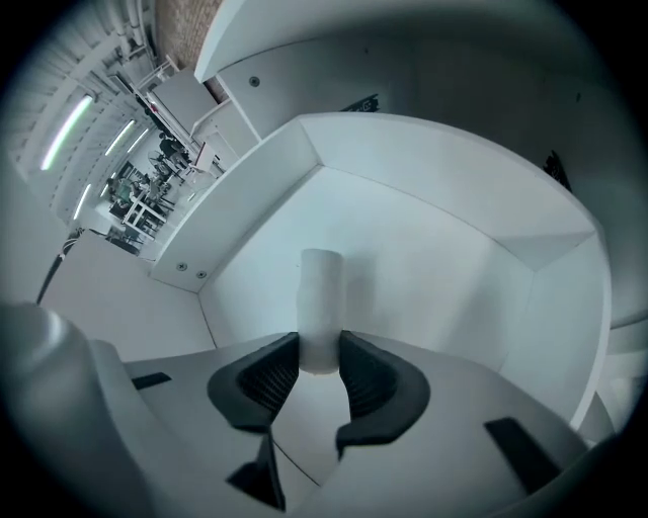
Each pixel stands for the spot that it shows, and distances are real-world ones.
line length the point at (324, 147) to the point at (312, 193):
6.6 centimeters
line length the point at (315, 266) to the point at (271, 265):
8.4 centimeters
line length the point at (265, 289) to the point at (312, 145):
20.1 centimeters
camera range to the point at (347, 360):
9.2 centimeters
